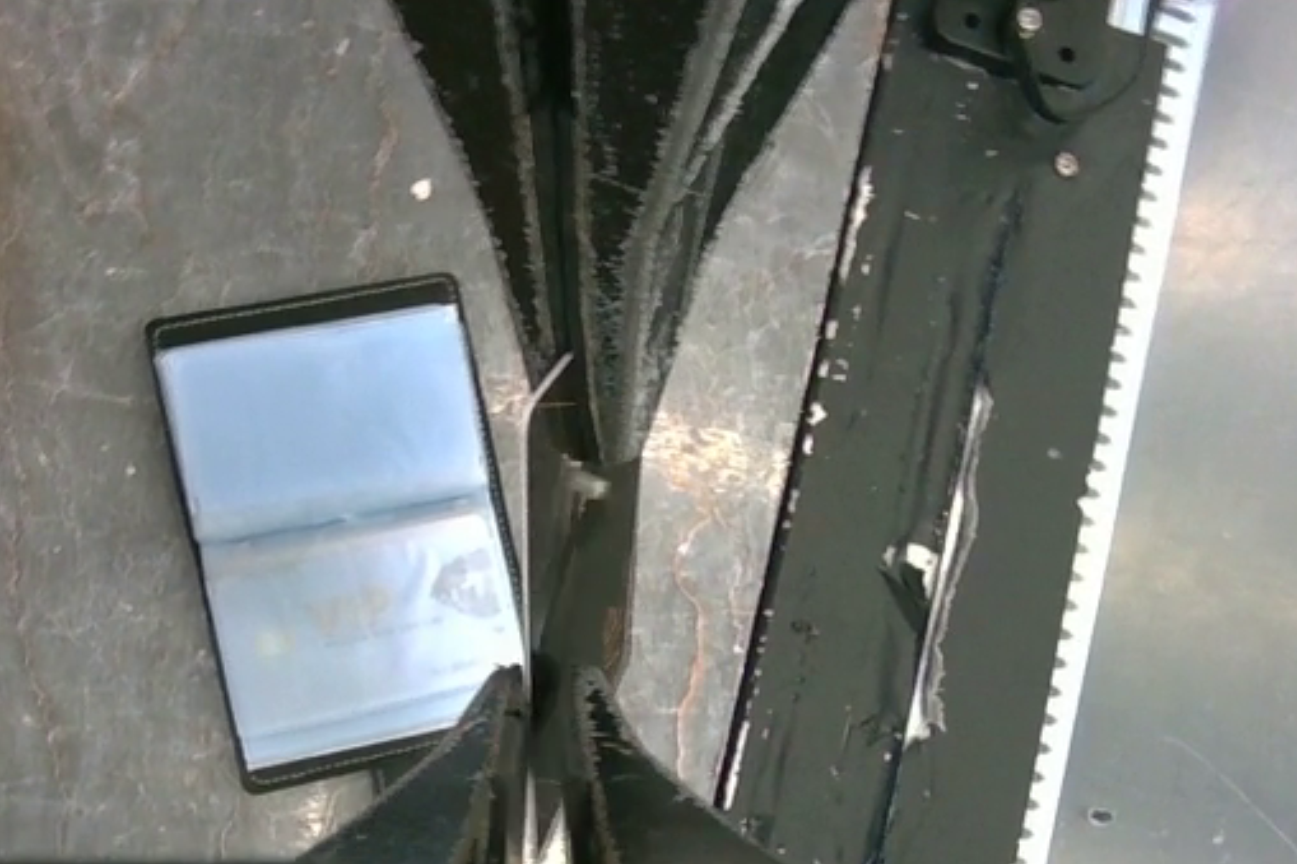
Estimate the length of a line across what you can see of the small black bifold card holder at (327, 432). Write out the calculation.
Actual size: about 10.1 cm
Edge pixels: (196, 558), (500, 492)
Size in pixels = sqrt((500 - 196)^2 + (558 - 492)^2) = 311 px
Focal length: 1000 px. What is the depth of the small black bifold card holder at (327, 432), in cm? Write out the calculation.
Depth = focal length * actual size / size in pixels = 1000 * 10.1 / 311 = 32.5 cm
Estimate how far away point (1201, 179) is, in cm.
39.0
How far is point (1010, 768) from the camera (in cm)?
36.7
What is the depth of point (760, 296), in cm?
36.1
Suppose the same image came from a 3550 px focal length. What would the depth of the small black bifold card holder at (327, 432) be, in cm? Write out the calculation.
Depth = focal length * actual size / size in pixels = 3550 * 10.1 / 311 = 115.3 cm
